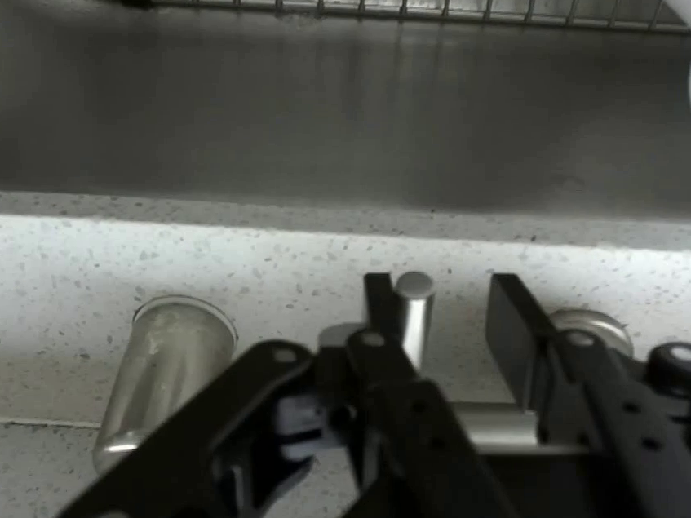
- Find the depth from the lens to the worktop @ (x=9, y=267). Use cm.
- about 24.0 centimeters
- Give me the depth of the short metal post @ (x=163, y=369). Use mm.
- about 225 millimeters
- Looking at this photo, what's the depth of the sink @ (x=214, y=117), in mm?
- about 298 millimeters
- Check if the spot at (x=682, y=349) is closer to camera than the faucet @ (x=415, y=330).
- yes
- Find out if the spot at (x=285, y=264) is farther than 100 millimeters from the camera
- yes
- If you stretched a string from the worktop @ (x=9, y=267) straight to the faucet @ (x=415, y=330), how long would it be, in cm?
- about 17.7 centimeters
